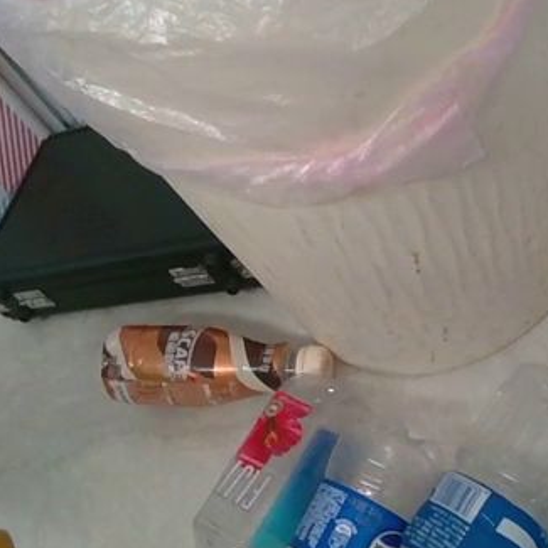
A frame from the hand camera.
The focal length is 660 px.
### What is the longest measurement of the bottle at (150,365), in inches? Return JSON.
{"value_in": 6.6}

### How wide is the bottle at (150,365) from the gripper's point of view, in inches? Return JSON.
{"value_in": 2.0}

### Which is nearer in depth, the bottle at (150,365) or the black case at (95,233)? Return JSON.
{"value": "bottle"}

### The bottle at (150,365) from the black case at (95,233), distance, in inches? Return JSON.
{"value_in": 6.6}

